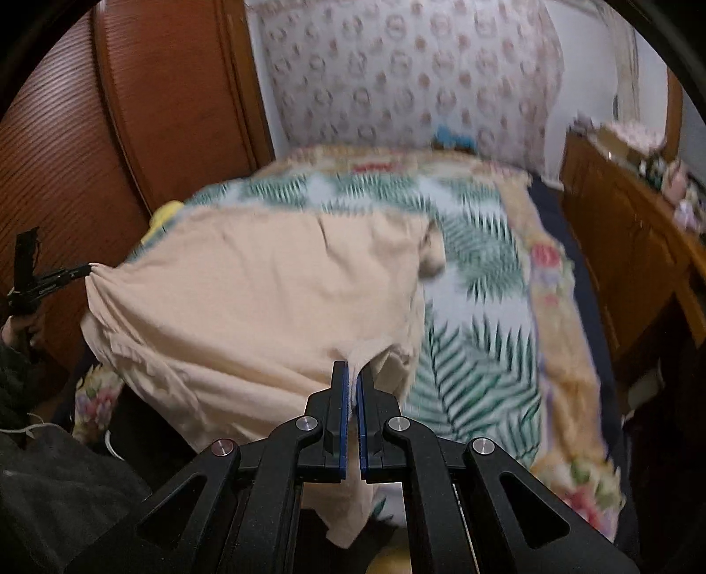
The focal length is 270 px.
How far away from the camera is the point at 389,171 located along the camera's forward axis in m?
1.066

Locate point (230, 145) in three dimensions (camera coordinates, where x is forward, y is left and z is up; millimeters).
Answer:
(1095, 607, 769)

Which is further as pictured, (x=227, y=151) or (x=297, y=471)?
(x=227, y=151)

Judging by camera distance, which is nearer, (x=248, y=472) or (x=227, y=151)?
(x=248, y=472)

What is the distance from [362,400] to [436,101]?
2119 millimetres

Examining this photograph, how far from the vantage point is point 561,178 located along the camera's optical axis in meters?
1.467

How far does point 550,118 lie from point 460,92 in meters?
0.696

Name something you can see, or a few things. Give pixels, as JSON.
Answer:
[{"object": "peach garment", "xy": [274, 300]}, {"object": "patterned quilt", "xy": [478, 368]}, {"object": "cluttered wooden dresser", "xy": [627, 230]}, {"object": "dark sleeve", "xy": [40, 477]}, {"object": "leaf-print bedspread", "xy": [481, 309]}]

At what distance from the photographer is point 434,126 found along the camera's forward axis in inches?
64.98

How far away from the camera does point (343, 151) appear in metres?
1.302

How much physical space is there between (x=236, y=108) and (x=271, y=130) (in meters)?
1.031

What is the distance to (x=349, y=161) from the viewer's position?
1193mm

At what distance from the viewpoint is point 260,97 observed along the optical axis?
163.7 cm

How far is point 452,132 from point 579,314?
171.8cm

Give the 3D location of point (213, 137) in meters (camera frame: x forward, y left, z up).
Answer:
(0.981, 0.647, 0.760)

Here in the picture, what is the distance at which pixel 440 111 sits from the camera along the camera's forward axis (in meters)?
1.556

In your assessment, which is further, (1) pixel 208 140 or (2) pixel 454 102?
(2) pixel 454 102

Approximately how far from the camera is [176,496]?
1.72 inches
